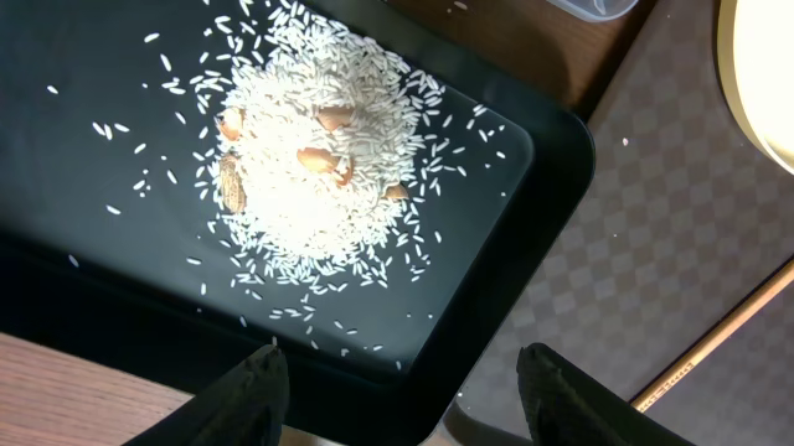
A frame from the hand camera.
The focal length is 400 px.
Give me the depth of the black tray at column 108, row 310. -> 19.5 centimeters.
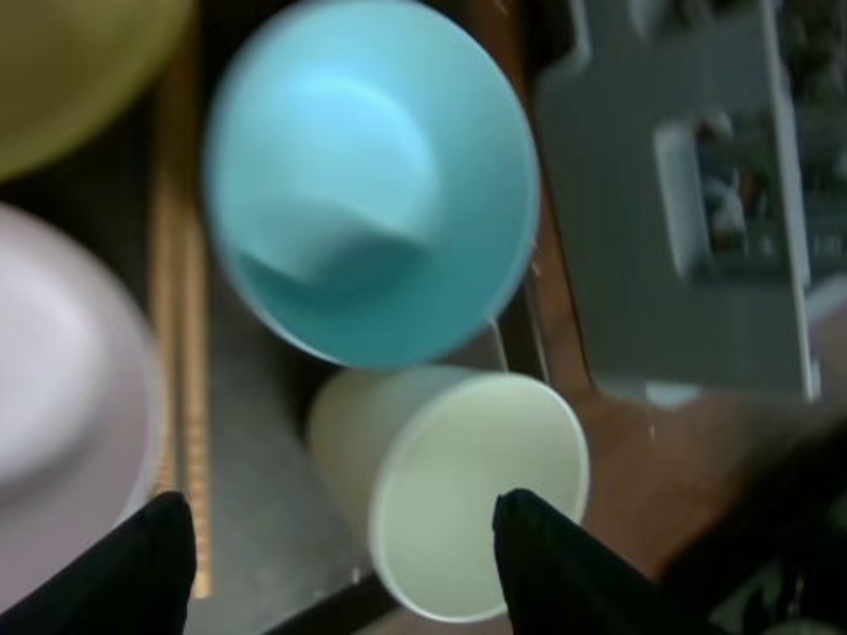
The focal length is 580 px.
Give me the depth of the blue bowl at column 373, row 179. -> 23.1 centimeters.
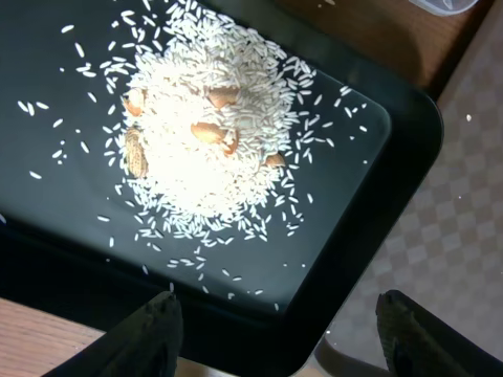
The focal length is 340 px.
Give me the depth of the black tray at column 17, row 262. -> 18.9 centimeters.
